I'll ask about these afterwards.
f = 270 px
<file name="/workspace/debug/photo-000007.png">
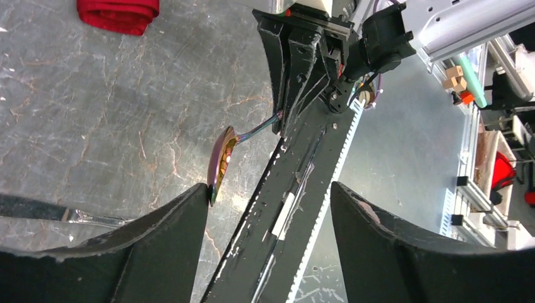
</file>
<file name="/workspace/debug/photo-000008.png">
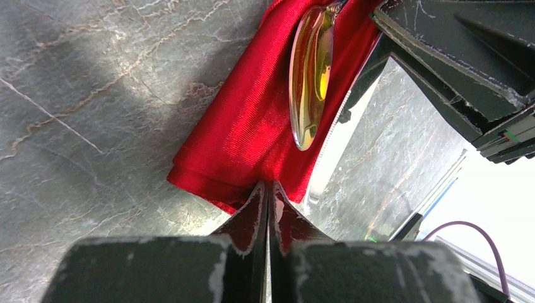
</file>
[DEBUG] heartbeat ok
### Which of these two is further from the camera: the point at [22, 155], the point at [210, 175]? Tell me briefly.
The point at [210, 175] sits farther back.

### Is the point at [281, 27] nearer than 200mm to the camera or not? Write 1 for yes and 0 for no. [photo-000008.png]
1

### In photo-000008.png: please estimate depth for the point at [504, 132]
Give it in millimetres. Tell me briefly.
The camera is 121mm from the point at [504, 132].

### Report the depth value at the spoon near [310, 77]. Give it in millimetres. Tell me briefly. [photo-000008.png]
Its depth is about 118mm.

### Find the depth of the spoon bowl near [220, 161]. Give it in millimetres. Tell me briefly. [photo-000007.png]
About 167mm from the camera.

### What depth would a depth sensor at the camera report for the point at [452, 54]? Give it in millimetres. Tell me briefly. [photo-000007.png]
The depth is 718mm.

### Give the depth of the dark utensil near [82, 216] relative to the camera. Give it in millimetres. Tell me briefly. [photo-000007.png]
Maybe 283mm.

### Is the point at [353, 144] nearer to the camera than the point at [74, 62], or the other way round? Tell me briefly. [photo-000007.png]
It looks like the point at [74, 62] is nearer.

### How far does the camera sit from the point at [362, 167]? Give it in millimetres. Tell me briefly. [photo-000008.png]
I'd estimate 245mm.

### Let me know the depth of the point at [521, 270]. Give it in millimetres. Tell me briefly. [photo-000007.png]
Approximately 38mm.

